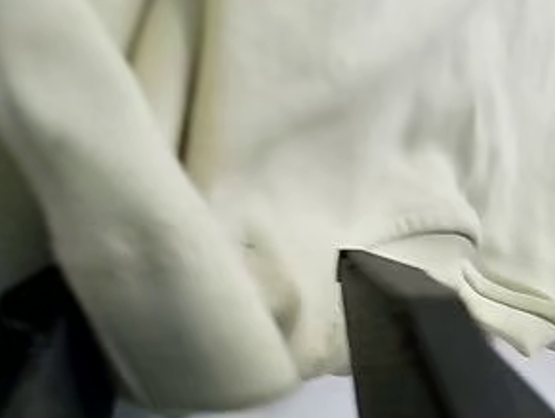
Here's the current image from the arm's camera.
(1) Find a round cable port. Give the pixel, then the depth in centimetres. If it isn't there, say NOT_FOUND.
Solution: NOT_FOUND
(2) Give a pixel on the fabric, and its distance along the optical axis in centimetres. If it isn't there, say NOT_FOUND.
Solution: x=201, y=21, 8.0 cm
